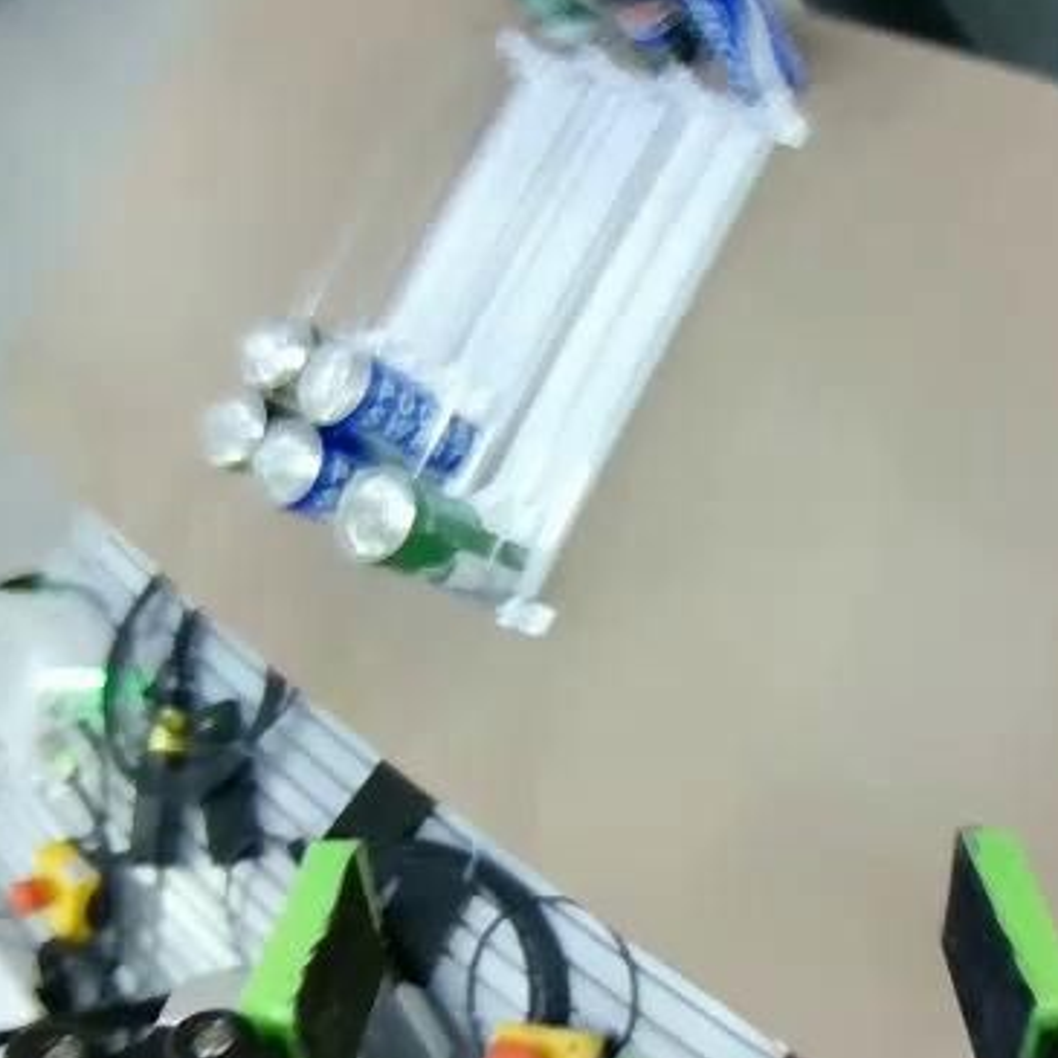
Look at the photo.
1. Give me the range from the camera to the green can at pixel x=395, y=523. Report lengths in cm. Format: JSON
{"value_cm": 53.7}
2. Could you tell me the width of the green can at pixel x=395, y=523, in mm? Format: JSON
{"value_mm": 46}
